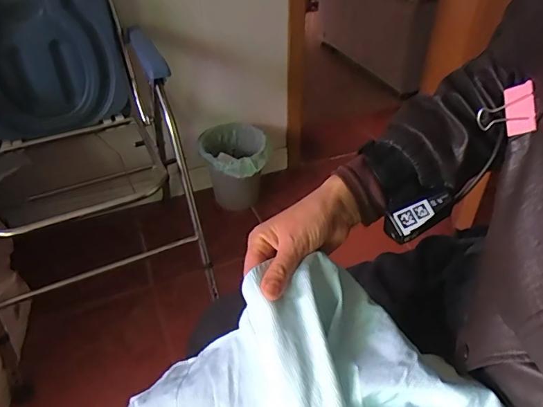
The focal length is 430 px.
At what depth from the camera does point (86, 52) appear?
3.596ft

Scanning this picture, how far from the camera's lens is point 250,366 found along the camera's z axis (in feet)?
1.31

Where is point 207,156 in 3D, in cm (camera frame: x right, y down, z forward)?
(-20.2, -14.7, 135.2)

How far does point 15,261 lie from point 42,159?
0.29m

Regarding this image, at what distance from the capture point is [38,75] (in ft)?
3.56

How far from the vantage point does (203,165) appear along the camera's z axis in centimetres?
153.3

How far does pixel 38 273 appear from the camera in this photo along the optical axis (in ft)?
4.06

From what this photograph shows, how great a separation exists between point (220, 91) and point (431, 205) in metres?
1.32

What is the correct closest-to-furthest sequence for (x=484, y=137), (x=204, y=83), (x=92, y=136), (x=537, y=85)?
(x=537, y=85) < (x=484, y=137) < (x=92, y=136) < (x=204, y=83)

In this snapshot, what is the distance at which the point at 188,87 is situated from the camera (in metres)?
1.46

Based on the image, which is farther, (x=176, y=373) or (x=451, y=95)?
(x=176, y=373)

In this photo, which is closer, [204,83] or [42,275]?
[42,275]

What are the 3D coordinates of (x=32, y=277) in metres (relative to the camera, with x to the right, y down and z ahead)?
(-0.688, 0.213, 1.234)

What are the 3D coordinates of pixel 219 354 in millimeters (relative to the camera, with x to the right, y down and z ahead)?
(-56, 160, 458)

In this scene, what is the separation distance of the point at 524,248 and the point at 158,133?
109.0 centimetres

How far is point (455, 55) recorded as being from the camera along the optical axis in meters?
1.56

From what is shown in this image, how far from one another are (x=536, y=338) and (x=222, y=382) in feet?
0.92

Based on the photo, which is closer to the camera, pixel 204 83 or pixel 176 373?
pixel 176 373

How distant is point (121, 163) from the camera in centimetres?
131.2

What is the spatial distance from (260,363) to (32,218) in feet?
3.85

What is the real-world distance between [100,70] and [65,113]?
0.15m

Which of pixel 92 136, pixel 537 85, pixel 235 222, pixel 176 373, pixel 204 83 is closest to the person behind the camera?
pixel 537 85

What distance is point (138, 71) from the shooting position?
120.7 cm
